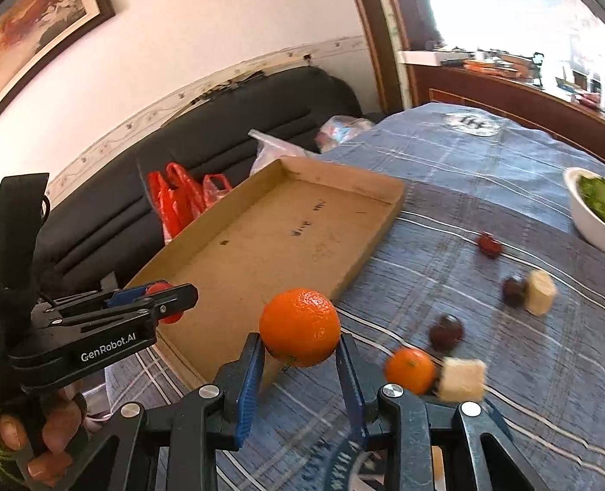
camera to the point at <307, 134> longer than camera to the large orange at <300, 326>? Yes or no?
yes

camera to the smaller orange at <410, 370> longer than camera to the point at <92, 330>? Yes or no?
yes

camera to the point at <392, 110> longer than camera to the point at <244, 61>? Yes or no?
yes

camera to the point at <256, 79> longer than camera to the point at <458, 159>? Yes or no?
yes

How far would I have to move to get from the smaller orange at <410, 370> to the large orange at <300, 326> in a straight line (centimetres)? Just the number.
9.9

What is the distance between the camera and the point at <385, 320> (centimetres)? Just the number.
21.1

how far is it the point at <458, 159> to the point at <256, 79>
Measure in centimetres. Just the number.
108.4

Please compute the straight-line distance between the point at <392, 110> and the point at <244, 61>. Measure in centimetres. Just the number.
82.3

